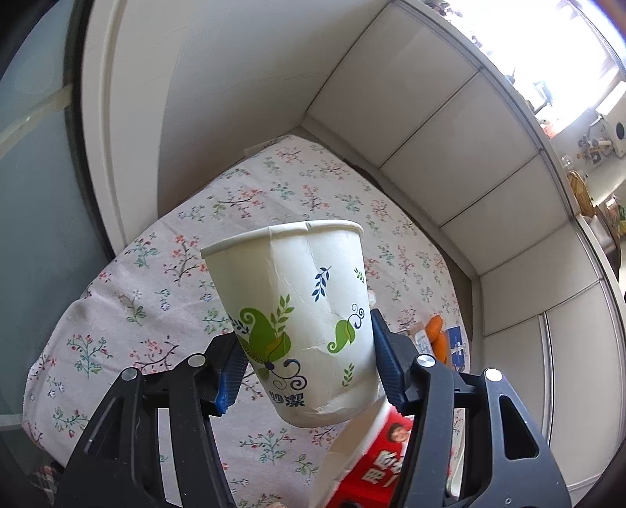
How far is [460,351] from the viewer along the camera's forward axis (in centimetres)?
37.6

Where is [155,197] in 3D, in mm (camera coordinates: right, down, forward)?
(-179, -66, 227)

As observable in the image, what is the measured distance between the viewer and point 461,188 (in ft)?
2.779

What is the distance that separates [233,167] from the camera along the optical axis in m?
0.342

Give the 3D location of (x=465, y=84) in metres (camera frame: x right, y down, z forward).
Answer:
(0.538, -0.608, 0.559)

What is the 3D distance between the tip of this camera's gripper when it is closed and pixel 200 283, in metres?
0.159

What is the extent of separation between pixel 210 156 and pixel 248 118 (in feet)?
0.458

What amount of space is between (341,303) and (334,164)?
421 mm

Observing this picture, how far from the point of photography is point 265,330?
3.02 inches

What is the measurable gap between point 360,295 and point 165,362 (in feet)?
0.651

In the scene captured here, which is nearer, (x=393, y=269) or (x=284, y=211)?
(x=284, y=211)

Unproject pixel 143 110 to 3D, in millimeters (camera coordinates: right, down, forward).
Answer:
(-127, -110, 122)

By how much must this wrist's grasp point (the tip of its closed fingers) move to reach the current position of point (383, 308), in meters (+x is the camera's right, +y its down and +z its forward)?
(0.107, 0.045, 0.219)

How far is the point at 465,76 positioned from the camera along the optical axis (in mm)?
535

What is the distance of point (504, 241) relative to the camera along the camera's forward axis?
892 mm

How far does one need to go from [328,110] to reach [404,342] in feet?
3.270

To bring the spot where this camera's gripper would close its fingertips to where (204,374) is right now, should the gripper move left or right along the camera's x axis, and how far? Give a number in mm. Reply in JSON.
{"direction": "left", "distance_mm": 37}

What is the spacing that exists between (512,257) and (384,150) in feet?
2.774

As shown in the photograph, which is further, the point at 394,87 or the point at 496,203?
the point at 496,203

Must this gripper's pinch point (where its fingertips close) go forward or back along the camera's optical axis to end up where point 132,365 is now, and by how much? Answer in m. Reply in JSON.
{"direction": "forward", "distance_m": 0.029}

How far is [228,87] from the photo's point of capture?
356 millimetres

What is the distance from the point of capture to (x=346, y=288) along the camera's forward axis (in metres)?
0.087

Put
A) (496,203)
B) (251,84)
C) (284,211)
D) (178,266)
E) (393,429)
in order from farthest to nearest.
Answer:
(496,203), (251,84), (284,211), (178,266), (393,429)

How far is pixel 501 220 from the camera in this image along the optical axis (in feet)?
2.750

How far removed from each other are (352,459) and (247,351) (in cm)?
13.0

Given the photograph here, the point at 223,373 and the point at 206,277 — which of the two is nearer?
the point at 223,373

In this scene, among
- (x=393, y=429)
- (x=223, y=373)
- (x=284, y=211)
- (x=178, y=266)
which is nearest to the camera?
(x=223, y=373)
